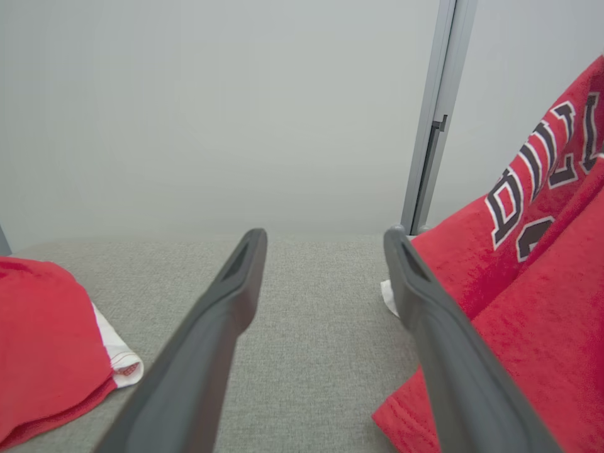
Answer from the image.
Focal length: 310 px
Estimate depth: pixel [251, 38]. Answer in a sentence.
The depth of pixel [251, 38] is 57.1 cm.
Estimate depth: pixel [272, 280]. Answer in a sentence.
The depth of pixel [272, 280] is 32.5 cm.
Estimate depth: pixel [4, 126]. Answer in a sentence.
The depth of pixel [4, 126] is 66.2 cm.
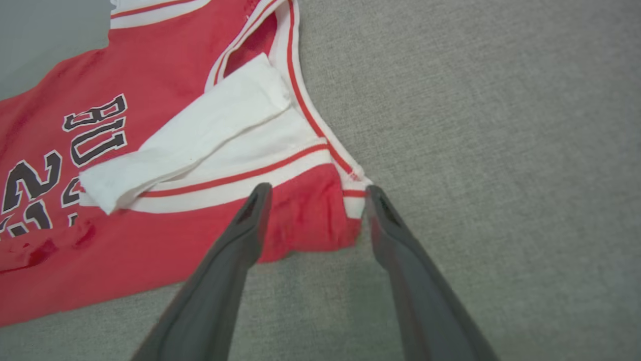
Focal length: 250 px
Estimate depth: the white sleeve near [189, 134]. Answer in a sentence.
The depth of the white sleeve near [189, 134] is 15.0 cm.
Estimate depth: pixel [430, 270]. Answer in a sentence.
The depth of pixel [430, 270] is 6.9 cm.
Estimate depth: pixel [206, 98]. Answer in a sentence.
The depth of pixel [206, 98] is 15.3 cm.
